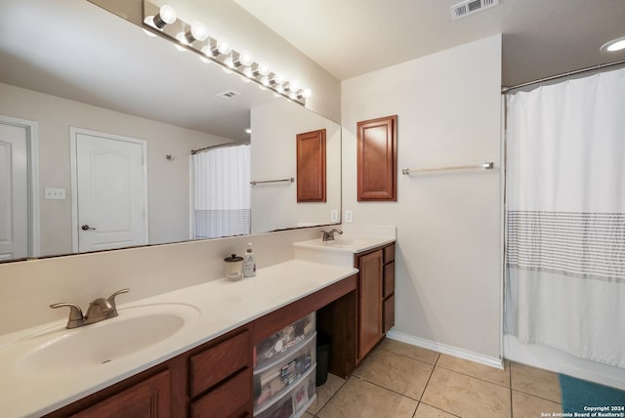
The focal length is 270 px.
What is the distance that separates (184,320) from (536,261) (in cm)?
225

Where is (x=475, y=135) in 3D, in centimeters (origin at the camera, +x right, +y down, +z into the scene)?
(121, -55, 197)

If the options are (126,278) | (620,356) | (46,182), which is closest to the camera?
(46,182)

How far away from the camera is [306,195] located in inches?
89.7

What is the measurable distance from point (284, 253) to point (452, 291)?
1.35 meters

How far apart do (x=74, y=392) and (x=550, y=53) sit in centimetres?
331

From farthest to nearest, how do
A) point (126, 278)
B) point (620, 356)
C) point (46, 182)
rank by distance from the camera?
point (620, 356), point (126, 278), point (46, 182)

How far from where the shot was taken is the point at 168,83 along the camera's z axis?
1349mm

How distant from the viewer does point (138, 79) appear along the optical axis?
123cm

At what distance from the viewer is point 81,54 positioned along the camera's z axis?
1.06 metres

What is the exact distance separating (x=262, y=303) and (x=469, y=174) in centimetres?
177

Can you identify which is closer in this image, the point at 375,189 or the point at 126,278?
the point at 126,278

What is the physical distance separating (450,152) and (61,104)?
7.52 feet

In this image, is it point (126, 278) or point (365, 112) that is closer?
point (126, 278)

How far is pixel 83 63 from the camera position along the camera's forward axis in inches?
41.9

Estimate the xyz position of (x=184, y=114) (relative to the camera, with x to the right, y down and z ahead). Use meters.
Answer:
(-0.68, -0.50, 1.41)

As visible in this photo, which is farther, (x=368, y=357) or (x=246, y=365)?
(x=368, y=357)

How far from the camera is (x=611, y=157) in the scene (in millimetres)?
1663

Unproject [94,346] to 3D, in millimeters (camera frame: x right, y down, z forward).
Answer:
(-775, 487, 941)

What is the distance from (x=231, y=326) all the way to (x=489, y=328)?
1940 millimetres

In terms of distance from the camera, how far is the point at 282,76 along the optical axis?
1.92m

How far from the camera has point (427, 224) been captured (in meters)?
2.18

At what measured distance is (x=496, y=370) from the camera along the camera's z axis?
1889 mm
